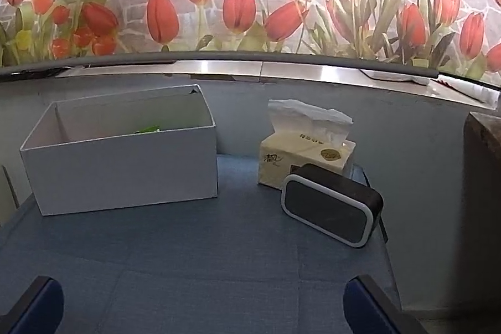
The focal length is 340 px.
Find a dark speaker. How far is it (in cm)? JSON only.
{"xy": [330, 202], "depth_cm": 42.0}
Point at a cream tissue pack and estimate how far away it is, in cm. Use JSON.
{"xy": [309, 135], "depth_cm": 50.0}
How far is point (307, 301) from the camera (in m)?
0.356
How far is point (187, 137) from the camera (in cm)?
46.8
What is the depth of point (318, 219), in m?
0.446
